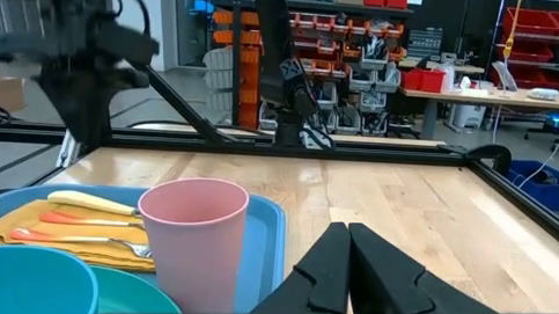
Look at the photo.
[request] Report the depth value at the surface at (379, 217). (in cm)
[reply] 48.8 cm.
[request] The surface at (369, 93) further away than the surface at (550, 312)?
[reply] Yes.
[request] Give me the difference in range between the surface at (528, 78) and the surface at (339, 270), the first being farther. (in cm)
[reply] 334.5 cm.
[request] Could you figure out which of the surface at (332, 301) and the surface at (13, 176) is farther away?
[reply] The surface at (13, 176).
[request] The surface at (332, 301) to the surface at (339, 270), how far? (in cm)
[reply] 1.2 cm.
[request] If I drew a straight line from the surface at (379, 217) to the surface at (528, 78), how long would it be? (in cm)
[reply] 378.5 cm.
